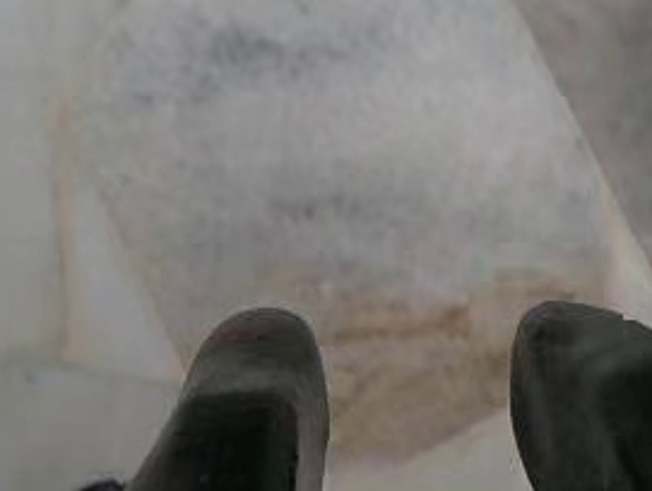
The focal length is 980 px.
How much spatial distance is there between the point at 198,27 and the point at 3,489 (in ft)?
1.152

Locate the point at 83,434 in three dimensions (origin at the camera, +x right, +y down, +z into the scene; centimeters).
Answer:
(-16.8, 13.1, 66.4)

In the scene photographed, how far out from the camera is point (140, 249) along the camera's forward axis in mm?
679

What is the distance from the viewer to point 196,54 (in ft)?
2.281

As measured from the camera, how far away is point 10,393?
66.4 cm

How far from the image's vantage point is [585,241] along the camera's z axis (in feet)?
2.306

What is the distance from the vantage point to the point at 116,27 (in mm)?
694

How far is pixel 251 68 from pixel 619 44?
0.893ft

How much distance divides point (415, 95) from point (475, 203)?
90 millimetres

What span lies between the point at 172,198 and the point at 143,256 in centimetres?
4.5

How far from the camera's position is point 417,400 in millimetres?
682

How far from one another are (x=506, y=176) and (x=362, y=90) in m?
0.122

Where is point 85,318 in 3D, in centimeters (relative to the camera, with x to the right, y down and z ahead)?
(-16.8, 5.2, 67.2)

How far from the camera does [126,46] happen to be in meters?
0.692

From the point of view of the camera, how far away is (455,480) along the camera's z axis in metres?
0.679

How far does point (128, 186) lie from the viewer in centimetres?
68.2

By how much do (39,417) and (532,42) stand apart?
0.443 meters

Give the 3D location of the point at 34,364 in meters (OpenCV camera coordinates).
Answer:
(-0.202, 0.083, 0.667)
